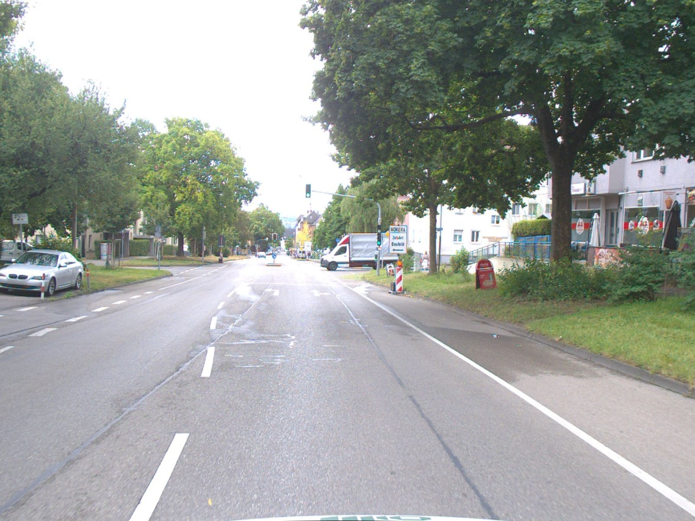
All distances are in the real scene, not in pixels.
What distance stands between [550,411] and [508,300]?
41.3 ft

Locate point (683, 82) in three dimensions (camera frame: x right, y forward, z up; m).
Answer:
(7.36, 15.44, 3.72)

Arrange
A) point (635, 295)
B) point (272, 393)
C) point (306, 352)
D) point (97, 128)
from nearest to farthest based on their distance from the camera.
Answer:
point (272, 393)
point (306, 352)
point (635, 295)
point (97, 128)

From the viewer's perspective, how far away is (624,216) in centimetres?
3349

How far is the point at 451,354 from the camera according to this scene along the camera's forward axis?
11674mm

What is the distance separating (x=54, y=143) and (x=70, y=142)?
153 centimetres

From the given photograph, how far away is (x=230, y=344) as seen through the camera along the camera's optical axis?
41.4ft

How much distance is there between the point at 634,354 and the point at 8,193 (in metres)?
24.5

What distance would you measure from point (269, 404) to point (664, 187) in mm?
27217

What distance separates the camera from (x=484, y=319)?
60.2 feet

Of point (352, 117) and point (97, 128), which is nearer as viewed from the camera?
point (352, 117)

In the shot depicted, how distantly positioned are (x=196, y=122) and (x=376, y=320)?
5965cm

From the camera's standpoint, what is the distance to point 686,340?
35.1ft

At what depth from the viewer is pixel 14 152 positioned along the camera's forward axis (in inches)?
1055

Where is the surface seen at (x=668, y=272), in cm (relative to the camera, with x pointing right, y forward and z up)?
(677, 1488, -23)

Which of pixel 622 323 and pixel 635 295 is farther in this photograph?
pixel 635 295

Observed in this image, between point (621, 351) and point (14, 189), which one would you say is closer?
point (621, 351)

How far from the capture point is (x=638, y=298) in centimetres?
1583

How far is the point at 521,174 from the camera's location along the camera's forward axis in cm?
2677

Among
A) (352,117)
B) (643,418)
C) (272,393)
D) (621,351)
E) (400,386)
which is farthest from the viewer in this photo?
(352,117)

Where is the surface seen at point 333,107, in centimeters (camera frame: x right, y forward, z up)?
(-36, 1873, 390)

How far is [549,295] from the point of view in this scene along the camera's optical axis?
1816 cm

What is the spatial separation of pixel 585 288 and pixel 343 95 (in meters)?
7.55
